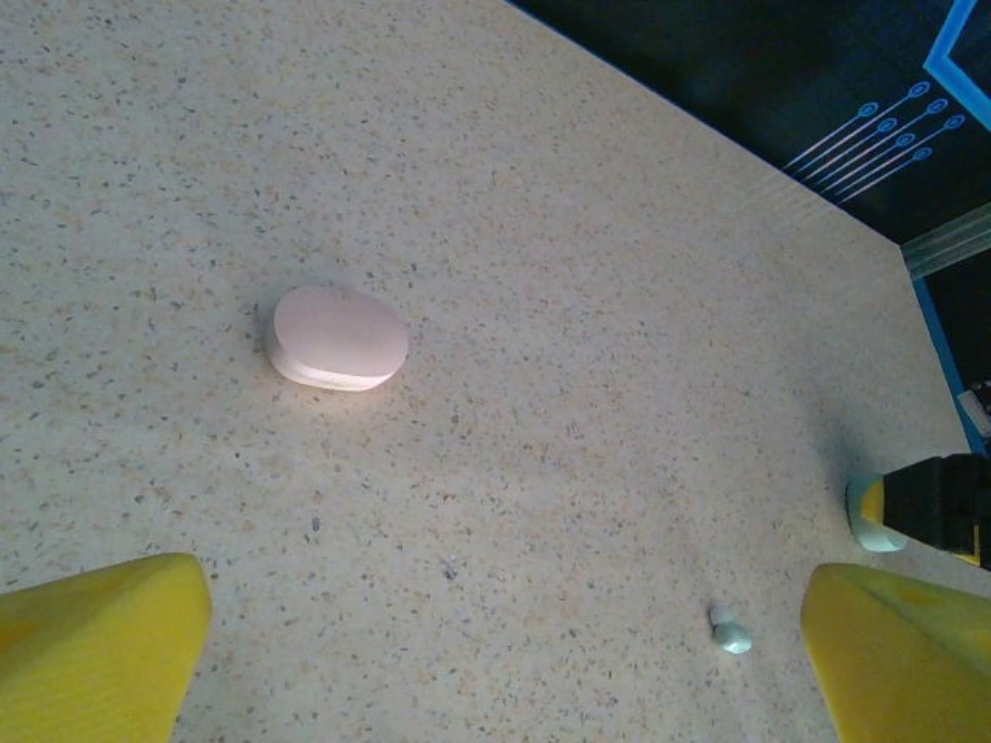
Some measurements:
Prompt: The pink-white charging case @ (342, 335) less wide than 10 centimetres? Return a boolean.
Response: True

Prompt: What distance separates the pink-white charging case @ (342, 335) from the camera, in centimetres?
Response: 25.3

